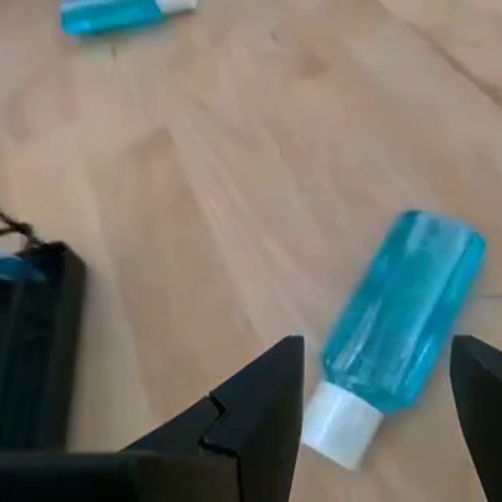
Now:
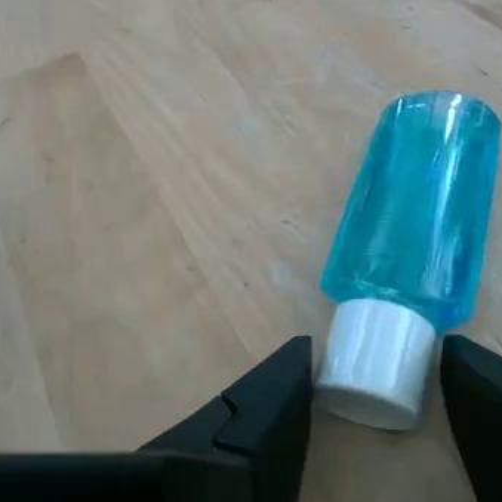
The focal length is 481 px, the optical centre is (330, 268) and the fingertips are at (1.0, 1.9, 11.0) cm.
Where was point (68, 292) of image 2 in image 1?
[164, 336]
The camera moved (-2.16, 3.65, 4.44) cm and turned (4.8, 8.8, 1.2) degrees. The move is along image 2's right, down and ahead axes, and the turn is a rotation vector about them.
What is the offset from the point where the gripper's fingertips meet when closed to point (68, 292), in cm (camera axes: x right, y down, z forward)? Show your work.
In image 1: (164, 336)
Lens distortion: small
Without the rotation = (164, 336) rotated by (-4.8, -8.8, -1.2) degrees = (74, 389)
Parallax in y = 389 - 292 = 97 px
Pixels from centre = 389 - 268 = 121 px
Depth = (focal length · move down - pixels from centre · move ahead) / parallax = (481 · 3.65 - 121 · 4.44) / 97 = (1755.65 - 537.24) / 97 = 1218.41 / 97 = 12.6 cm
Right of the camera = (x - centre x) · depth / focal length = (68 - 330) · 12.6 / 481 = -6.9 cm
Down from the camera = (y - centre y) · depth / focal length = (292 - 268) · 12.6 / 481 = 0.6 cm
From the fingertips = (right, down, depth) - fingertips = (-6.9, 0.6, 12.6) - (1.0, 1.9, 11.0) = (-7.9, -1.3, 1.6) cm
Is that point where the fingertips would close? no
